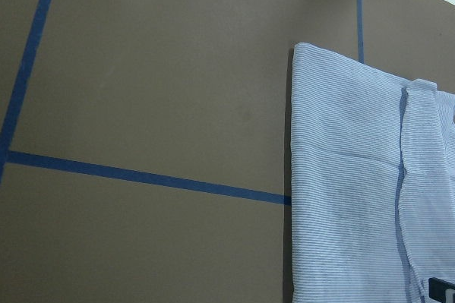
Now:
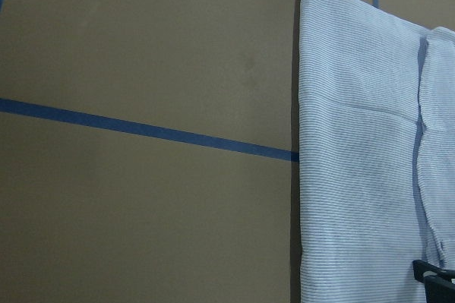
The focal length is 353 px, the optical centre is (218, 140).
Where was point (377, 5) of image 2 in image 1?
[362, 60]
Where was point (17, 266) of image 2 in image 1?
out of view
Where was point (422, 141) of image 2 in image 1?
[404, 184]
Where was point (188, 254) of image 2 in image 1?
[190, 293]
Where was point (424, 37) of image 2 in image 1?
[405, 88]
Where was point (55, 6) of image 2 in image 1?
[77, 70]
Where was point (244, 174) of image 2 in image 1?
[241, 218]
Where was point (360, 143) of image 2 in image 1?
[347, 187]
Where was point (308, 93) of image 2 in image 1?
[300, 143]
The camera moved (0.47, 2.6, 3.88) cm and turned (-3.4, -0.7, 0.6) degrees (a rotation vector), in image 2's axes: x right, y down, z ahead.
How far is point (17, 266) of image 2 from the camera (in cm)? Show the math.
Same point in image 1: out of view, so can't triangulate
Depth by eye ≈ 24.3 cm
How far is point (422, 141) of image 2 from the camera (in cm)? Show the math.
Same point in image 1: (404, 184)
Lens distortion: small
Corrected for the turn = (404, 184) rotated by (3.4, 0.7, -0.6) degrees = (409, 161)
Disparity in y = 161 - 141 = 20 px
Pixels from centre = 161 - 140 = 21 px
Depth = (focal length * move down - pixels from centre * move ahead) / disparity = (353 * 2.6 - 21 * 3.88) / 20 = (917.8 - 81.48) / 20 = 836.32 / 20 = 41.8 cm
